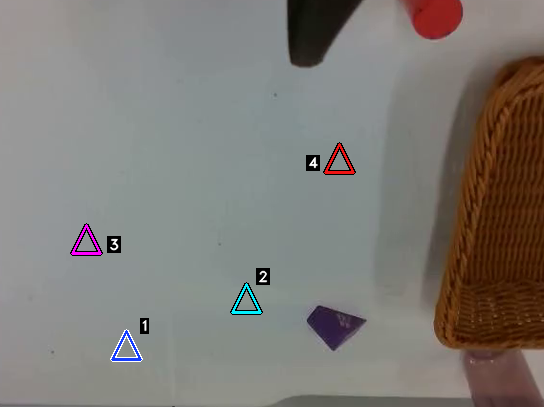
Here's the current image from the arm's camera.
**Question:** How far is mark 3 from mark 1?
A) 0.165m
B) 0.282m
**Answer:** A

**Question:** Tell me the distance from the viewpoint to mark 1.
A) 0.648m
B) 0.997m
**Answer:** A

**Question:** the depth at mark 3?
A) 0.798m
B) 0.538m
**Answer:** B

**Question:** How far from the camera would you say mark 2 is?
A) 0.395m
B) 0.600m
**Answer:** B

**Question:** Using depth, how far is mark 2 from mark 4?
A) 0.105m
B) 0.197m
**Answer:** B

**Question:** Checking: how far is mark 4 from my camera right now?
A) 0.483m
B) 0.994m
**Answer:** A

